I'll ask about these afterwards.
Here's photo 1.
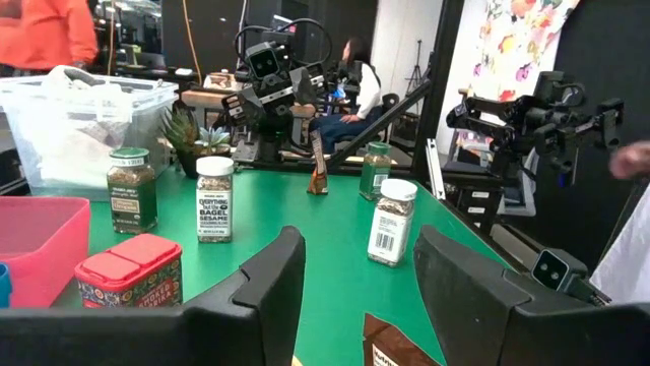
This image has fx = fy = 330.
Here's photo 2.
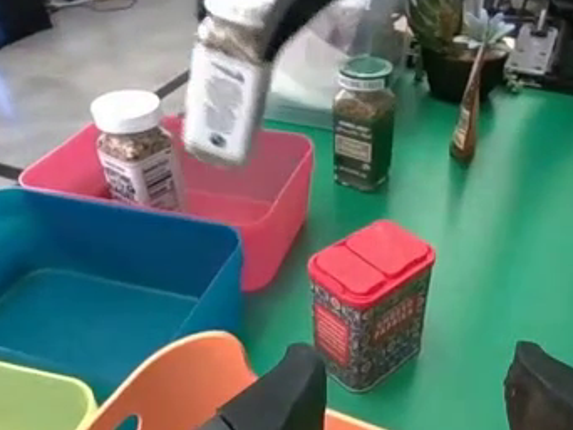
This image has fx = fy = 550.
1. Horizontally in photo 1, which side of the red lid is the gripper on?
right
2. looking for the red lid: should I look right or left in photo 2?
right
